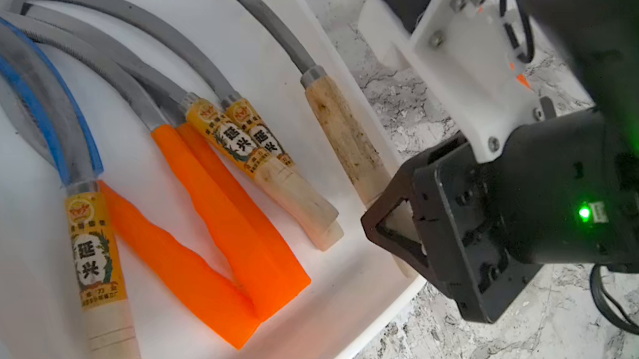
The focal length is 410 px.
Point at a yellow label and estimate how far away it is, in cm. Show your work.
Pixel: (93, 237)
Opposite edges: (84, 193), (104, 303)
Size in pixels = √((104 - 84)² + (303 - 193)²) = 112 px
Actual size ≈ 6.3 cm
Distance from the camera = focal length · actual size / size in pixels = 410 · 6.3 / 112 = 23.1 cm
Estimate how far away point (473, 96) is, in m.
0.174
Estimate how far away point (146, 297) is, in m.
0.271
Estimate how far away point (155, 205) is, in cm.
29.0
